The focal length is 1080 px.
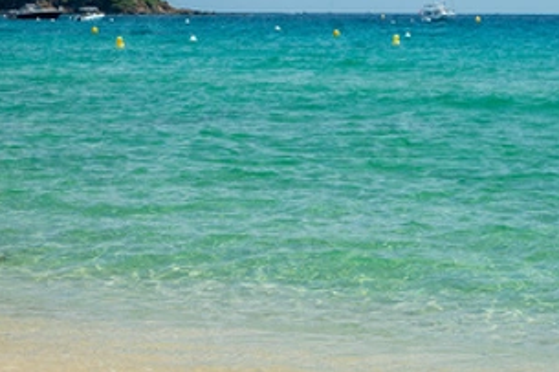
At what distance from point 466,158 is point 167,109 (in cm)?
1009

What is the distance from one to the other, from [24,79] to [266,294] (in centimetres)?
2722

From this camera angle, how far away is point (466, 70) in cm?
3839

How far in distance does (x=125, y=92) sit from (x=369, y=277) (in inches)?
833

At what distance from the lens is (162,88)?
30874mm

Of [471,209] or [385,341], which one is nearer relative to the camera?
[385,341]

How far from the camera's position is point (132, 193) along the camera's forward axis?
1373 cm

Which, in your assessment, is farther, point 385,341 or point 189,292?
point 189,292

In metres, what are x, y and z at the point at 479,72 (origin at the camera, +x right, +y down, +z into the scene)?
(6.98, -3.98, 37.39)

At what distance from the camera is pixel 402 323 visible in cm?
812

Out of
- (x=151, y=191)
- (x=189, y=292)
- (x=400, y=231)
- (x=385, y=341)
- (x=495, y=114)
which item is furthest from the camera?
(x=495, y=114)

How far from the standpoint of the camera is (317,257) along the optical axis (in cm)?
1016

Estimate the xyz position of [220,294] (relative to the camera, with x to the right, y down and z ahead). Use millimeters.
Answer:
(-488, 904, 9034)

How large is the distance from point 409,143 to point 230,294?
9.84 metres

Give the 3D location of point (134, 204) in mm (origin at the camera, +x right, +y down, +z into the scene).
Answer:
(-1718, 221, 12981)

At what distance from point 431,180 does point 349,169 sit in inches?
59.4

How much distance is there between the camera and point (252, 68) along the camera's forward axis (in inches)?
1602

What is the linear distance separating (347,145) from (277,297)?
9.48 metres

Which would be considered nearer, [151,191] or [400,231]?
[400,231]

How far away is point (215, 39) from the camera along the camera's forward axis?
7660 cm

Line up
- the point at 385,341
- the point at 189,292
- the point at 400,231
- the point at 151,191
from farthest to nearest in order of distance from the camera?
the point at 151,191
the point at 400,231
the point at 189,292
the point at 385,341

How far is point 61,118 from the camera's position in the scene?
903 inches

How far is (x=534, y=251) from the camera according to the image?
33.7 ft
